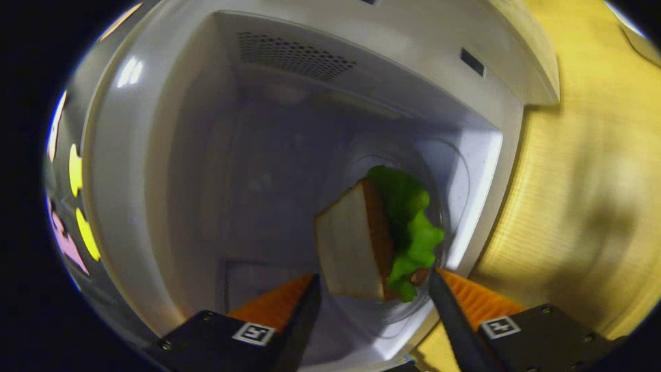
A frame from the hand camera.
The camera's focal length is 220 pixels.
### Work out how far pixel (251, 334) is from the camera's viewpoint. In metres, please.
0.066

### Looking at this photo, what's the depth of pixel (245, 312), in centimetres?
9.0

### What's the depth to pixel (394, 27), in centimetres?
6.5

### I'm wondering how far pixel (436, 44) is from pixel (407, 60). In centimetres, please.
2.1

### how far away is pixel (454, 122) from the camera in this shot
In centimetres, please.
12.2

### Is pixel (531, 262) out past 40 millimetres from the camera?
Yes.

